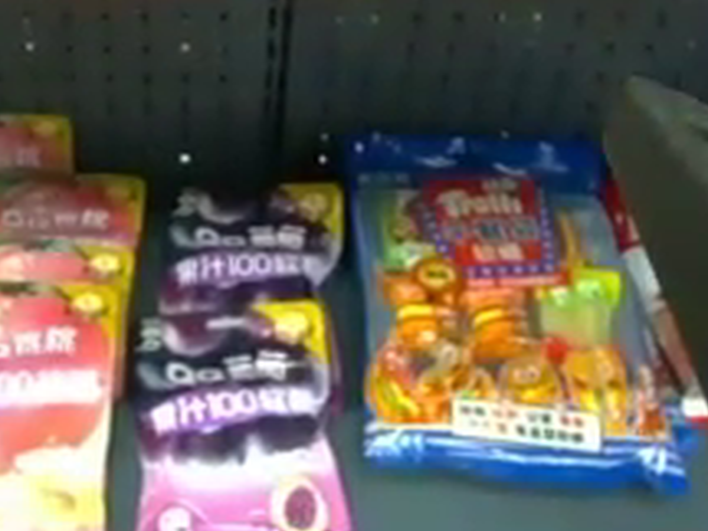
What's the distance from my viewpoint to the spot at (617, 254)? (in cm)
67.8 cm.
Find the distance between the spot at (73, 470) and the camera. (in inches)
22.0 in.
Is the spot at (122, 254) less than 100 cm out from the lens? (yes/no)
Yes.
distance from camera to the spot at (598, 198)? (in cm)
70.6 cm.
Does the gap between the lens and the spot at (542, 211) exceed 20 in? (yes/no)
Yes.
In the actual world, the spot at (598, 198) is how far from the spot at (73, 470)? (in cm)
36.2 cm.
